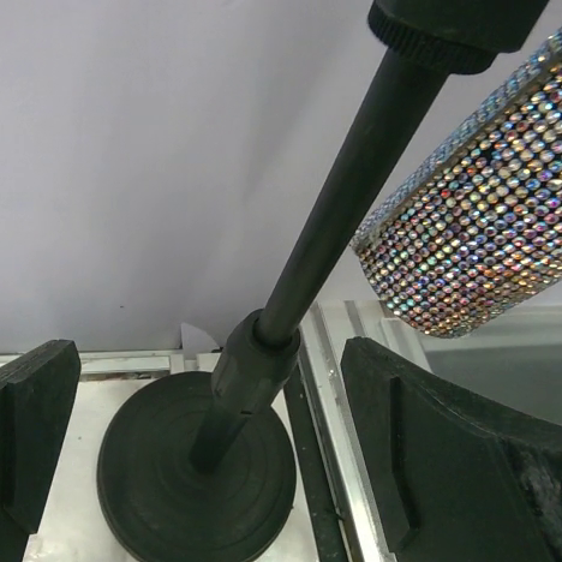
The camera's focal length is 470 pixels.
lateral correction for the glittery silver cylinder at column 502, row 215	Right.
